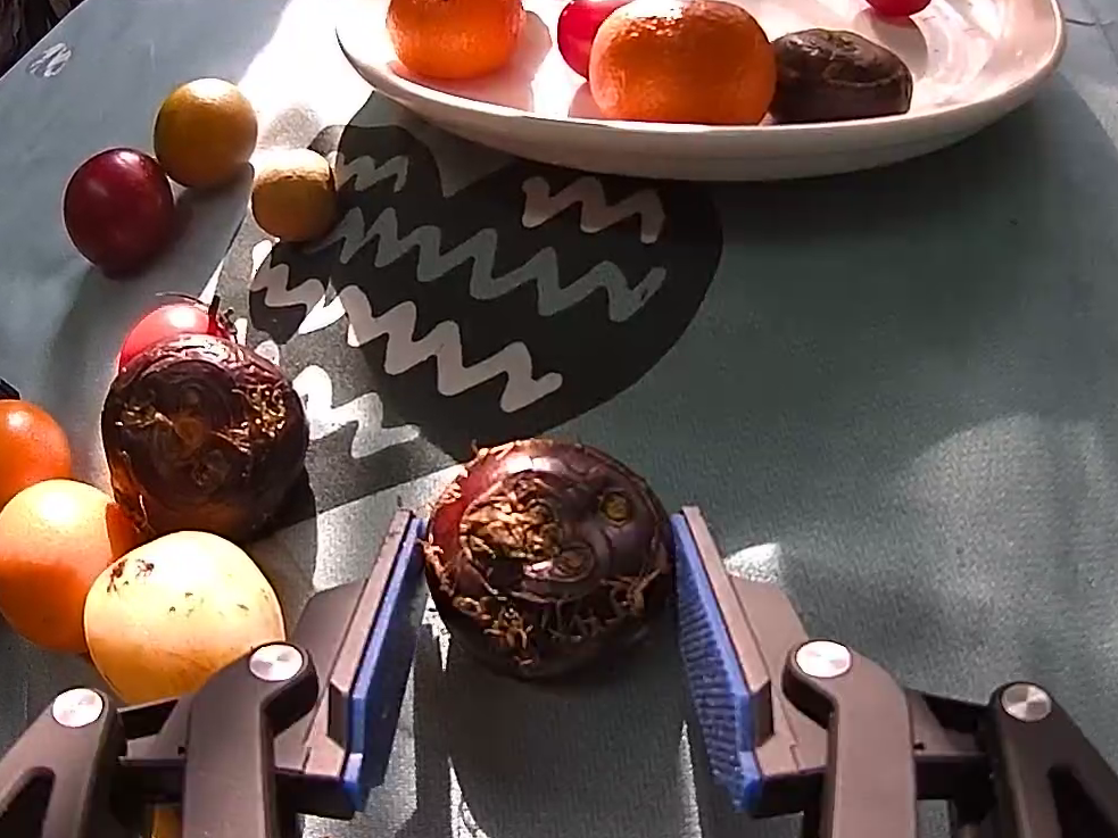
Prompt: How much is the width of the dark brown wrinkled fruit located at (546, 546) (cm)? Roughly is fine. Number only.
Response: 4

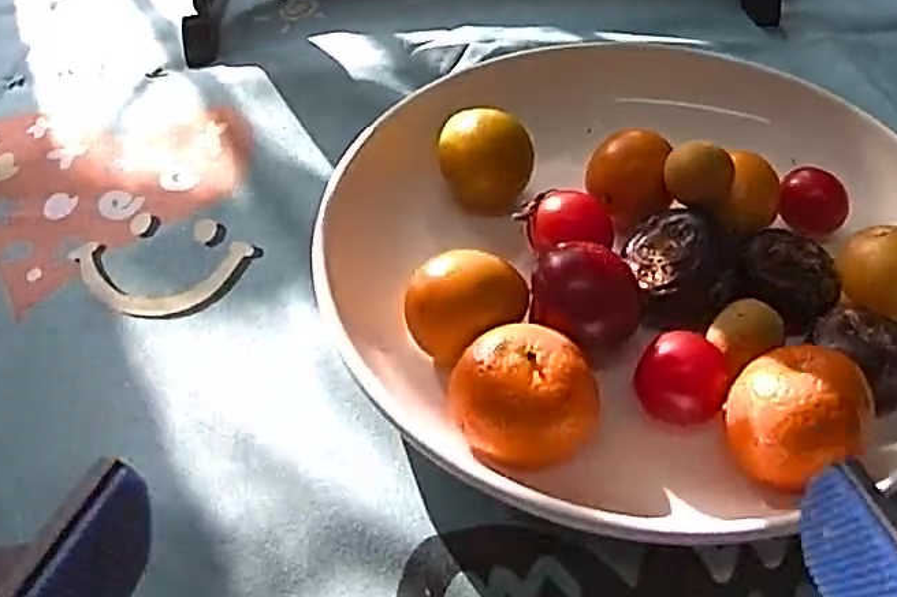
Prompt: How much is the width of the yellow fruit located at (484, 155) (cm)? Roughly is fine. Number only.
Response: 4

